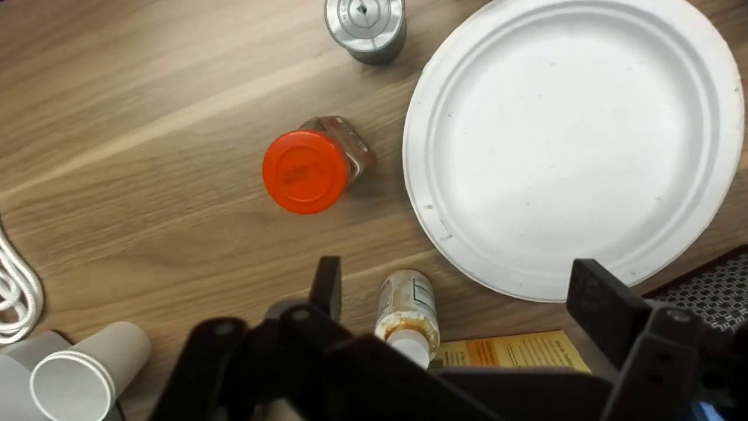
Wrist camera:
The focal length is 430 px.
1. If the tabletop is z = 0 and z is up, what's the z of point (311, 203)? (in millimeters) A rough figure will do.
108 millimetres
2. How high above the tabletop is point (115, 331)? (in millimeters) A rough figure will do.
17 millimetres
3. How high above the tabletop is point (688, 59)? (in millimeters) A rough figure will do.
20 millimetres
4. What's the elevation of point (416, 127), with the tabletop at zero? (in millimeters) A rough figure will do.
18 millimetres
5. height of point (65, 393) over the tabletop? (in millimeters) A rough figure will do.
57 millimetres
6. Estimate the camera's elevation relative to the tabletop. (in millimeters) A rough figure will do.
319 millimetres
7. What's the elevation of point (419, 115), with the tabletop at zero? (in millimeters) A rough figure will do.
18 millimetres
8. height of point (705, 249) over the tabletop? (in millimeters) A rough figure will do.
0 millimetres
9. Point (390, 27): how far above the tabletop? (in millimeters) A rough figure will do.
65 millimetres
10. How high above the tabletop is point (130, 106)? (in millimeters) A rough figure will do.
0 millimetres
